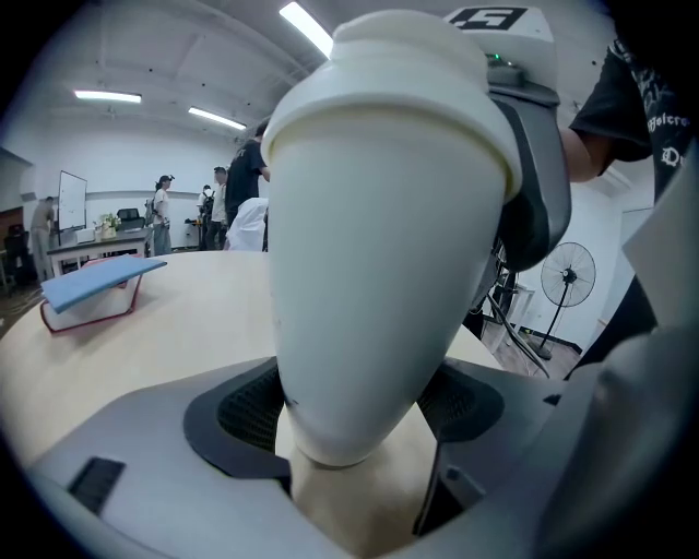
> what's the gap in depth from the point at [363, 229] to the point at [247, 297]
261 millimeters
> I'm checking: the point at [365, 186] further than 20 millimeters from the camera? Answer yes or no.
Yes
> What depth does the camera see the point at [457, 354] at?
222 millimeters
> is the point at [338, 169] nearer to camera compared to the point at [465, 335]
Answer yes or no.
Yes
